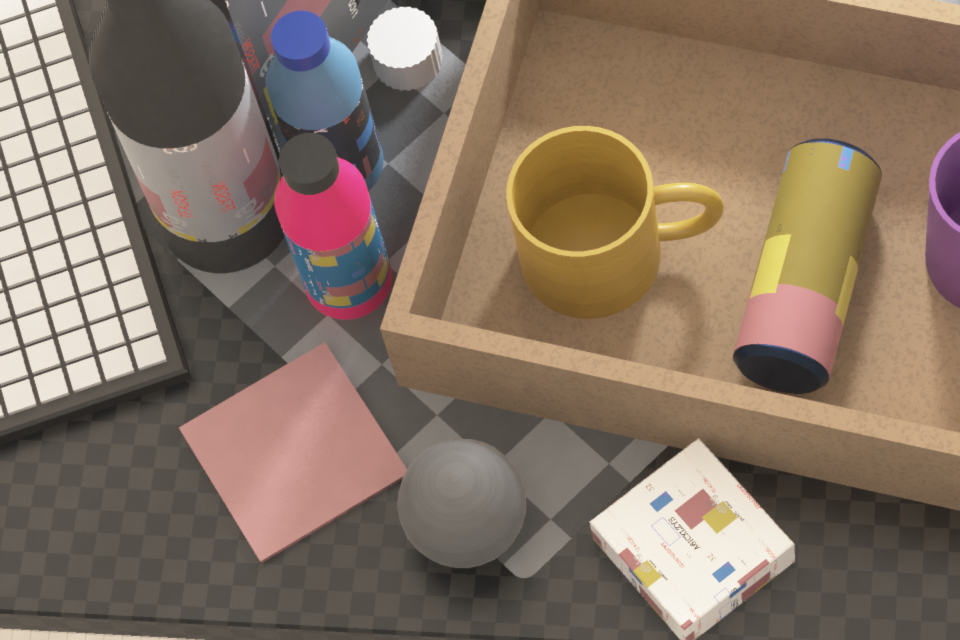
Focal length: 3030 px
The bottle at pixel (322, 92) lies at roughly 1.63 m from the camera.
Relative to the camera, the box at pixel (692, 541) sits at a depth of 1.59 m.
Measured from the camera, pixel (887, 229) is 1.68 m away.
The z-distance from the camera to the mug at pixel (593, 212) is 1.70 m.
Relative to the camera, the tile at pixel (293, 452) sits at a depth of 1.66 m.
